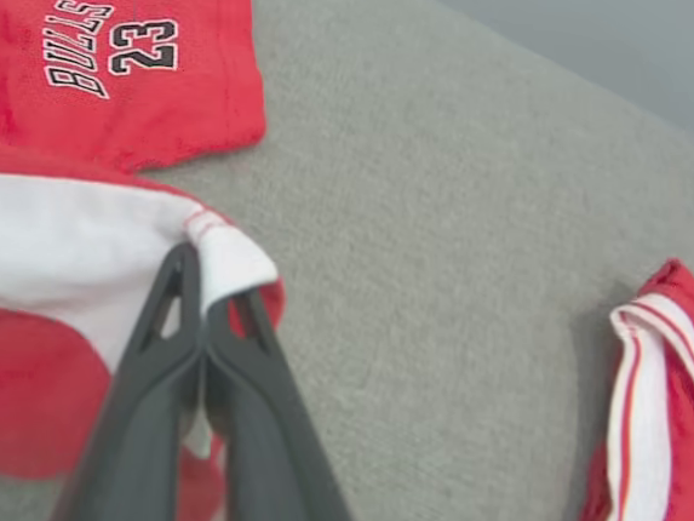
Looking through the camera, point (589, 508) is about 251 millimeters away.
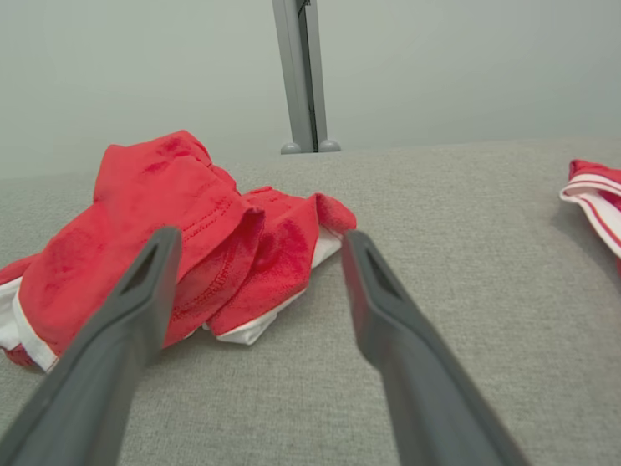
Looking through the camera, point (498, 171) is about 367 millimeters away.
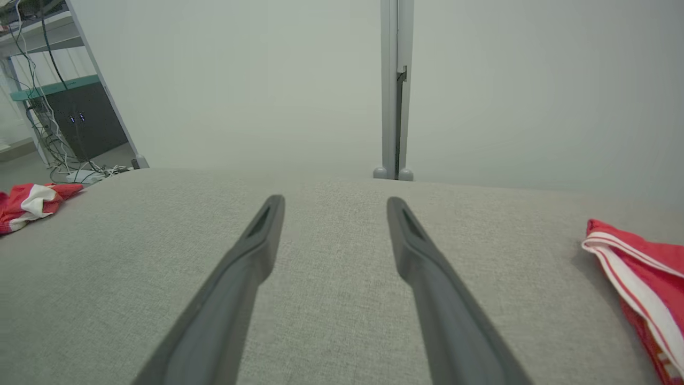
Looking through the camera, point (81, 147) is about 1601 millimeters away.
